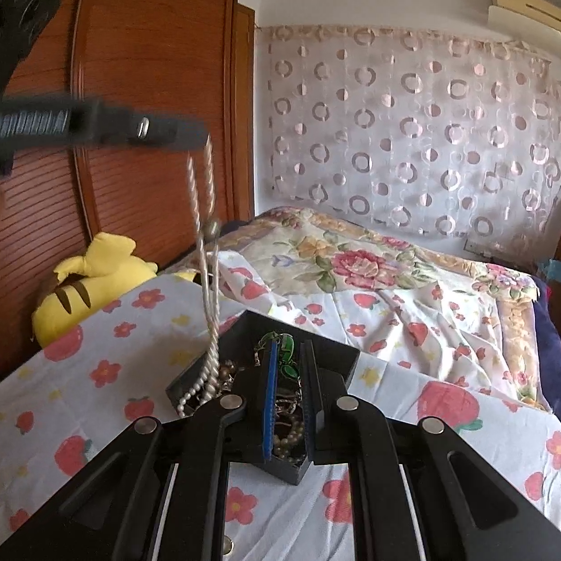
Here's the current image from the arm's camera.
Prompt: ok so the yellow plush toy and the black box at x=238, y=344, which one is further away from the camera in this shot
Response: yellow plush toy

